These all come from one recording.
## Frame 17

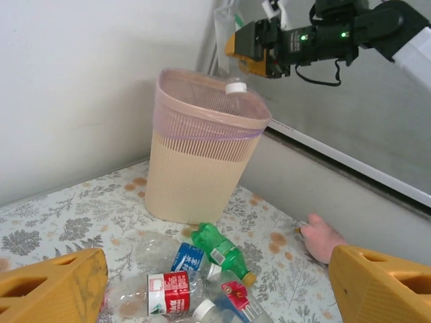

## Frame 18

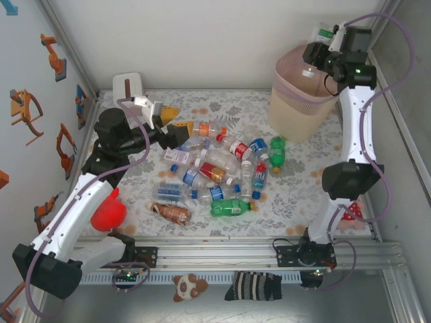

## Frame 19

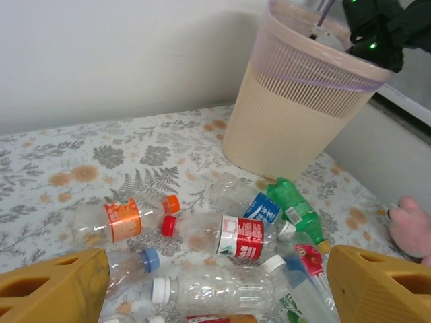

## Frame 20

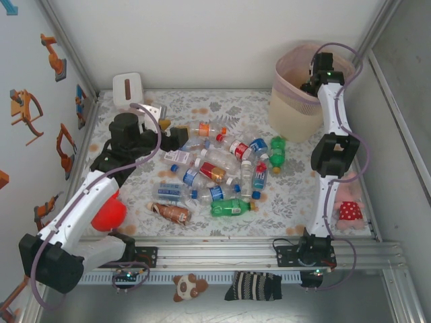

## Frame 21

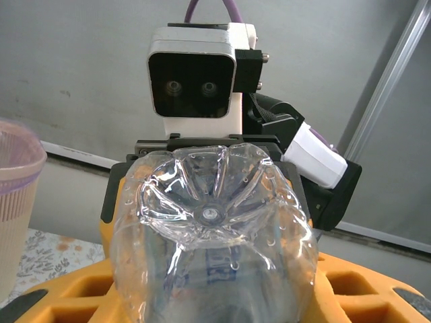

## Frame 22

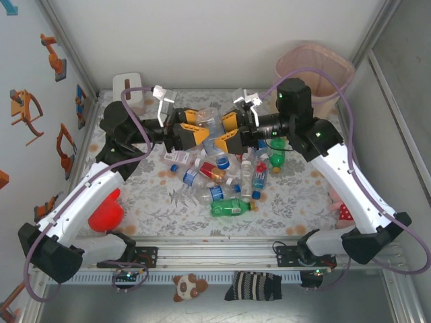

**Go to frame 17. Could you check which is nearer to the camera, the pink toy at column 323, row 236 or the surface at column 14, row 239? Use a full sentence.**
Measured from the camera, the closer of the pink toy at column 323, row 236 and the surface at column 14, row 239 is the surface at column 14, row 239.

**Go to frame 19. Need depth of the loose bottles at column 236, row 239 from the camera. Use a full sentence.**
The range from the camera to the loose bottles at column 236, row 239 is 15.5 in.

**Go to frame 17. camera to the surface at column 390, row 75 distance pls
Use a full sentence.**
Along the camera's viewing axis, the surface at column 390, row 75 is 25.8 in out.

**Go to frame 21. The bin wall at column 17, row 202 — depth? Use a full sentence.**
The photo places the bin wall at column 17, row 202 at a depth of 17.0 in.

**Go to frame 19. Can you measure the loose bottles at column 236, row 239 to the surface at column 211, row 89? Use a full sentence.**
The direct distance between the loose bottles at column 236, row 239 and the surface at column 211, row 89 works out to 19.8 in.

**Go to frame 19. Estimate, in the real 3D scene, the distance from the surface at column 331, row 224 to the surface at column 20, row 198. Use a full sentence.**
A straight line from the surface at column 331, row 224 to the surface at column 20, row 198 would be 22.7 in long.

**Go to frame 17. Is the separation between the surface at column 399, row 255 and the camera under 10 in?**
no

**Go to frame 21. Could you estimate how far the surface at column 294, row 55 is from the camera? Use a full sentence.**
From where the picture was taken, the surface at column 294, row 55 is about 28.3 in away.

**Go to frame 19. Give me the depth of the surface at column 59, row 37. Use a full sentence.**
Looking through the camera, the surface at column 59, row 37 is about 17.8 in away.

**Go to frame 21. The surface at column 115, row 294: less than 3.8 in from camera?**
yes

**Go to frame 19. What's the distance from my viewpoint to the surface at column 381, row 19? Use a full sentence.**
The z-distance from the camera to the surface at column 381, row 19 is 15.6 in.

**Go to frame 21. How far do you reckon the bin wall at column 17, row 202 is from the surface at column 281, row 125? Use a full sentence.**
The estimated distance from the surface at column 281, row 125 to the bin wall at column 17, row 202 is 17.2 in.

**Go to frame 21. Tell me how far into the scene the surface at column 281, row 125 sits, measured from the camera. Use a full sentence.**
The photo places the surface at column 281, row 125 at a depth of 10.5 in.

